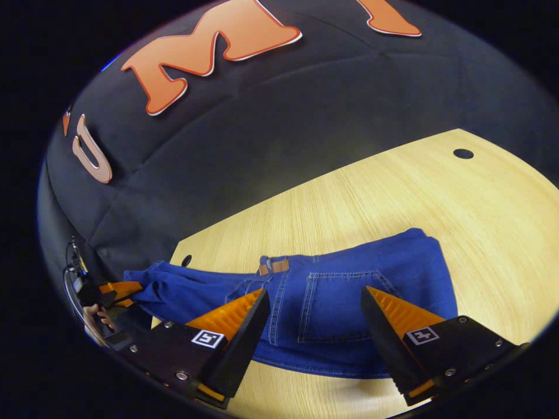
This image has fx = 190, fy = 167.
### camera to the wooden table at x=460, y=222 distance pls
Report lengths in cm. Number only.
19.1

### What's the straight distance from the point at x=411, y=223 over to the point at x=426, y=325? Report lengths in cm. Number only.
24.2

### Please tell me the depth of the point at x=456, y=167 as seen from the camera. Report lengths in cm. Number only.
26.1

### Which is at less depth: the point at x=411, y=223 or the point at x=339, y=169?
point at x=411, y=223

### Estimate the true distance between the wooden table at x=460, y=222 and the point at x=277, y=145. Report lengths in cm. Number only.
41.7

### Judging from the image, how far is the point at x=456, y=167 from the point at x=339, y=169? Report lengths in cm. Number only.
31.1

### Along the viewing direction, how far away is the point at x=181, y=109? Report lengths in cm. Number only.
31.7

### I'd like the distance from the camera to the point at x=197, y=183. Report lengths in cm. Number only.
48.6

